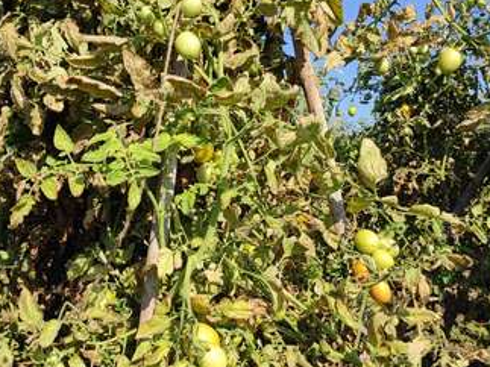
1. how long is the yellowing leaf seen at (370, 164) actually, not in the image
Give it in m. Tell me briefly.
About 0.09 meters, I think.
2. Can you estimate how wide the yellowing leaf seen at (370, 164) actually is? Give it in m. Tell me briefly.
Close to 0.05 meters.
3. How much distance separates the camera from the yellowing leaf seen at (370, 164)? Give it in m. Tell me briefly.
Depth: 1.42 meters.
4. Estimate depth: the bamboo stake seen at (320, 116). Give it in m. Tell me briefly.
1.75 meters from the camera.
